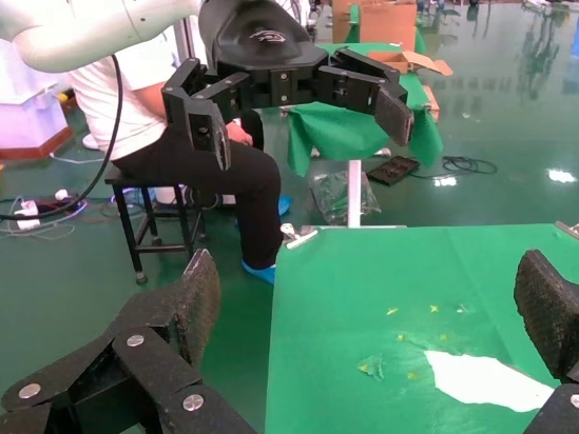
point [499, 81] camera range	3507 millimeters
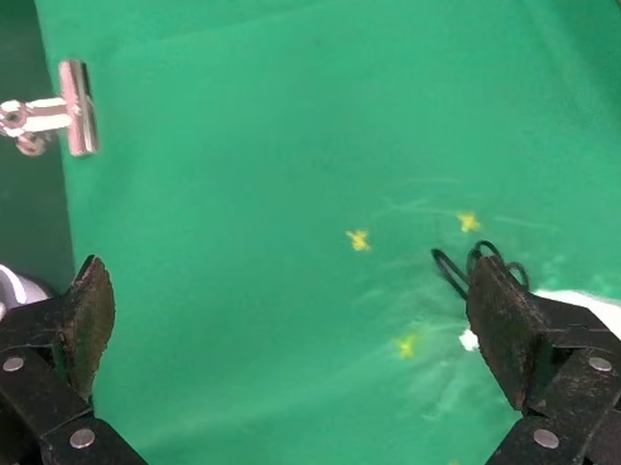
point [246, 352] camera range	321 millimeters
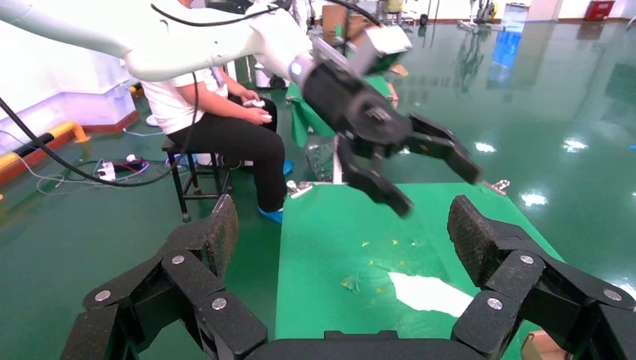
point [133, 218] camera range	1848 millimeters
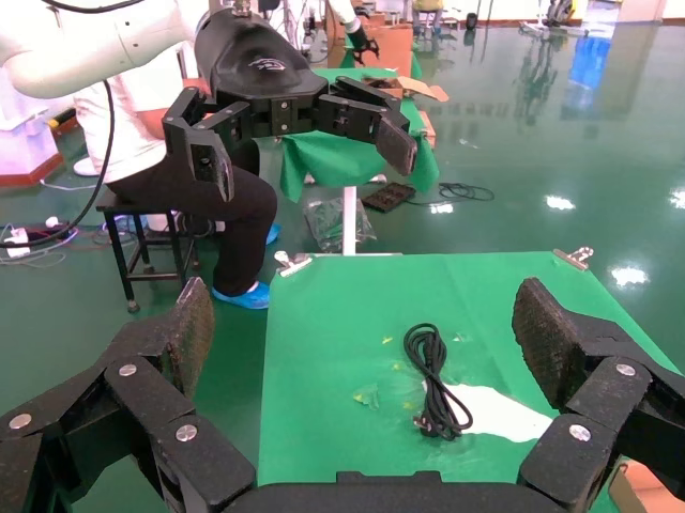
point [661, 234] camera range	2133 millimeters
